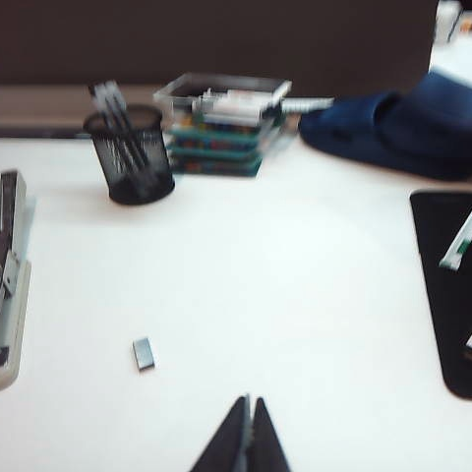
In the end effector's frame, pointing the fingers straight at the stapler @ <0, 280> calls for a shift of 26.6 centimeters left and 17.1 centimeters down.
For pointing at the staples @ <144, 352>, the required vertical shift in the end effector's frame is down.
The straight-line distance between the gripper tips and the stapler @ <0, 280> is 41.2 centimeters.
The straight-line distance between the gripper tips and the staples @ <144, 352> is 30.8 centimeters.
